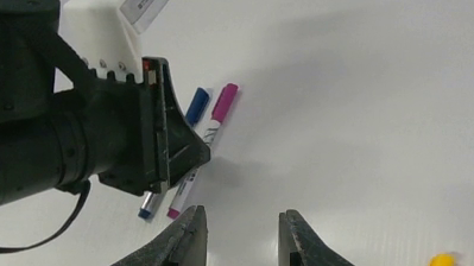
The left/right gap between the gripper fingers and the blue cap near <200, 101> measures 58 mm to the left.
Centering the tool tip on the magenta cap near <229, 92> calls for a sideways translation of 28 mm to the left.
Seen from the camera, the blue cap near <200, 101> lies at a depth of 462 mm.
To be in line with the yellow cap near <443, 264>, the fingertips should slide 119 mm to the right.
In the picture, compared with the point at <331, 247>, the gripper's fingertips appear higher.
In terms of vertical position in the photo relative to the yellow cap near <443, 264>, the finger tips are further up.
